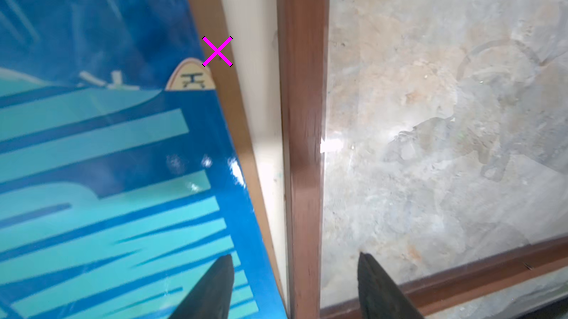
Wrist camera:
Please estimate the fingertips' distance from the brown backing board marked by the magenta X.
8.6 cm
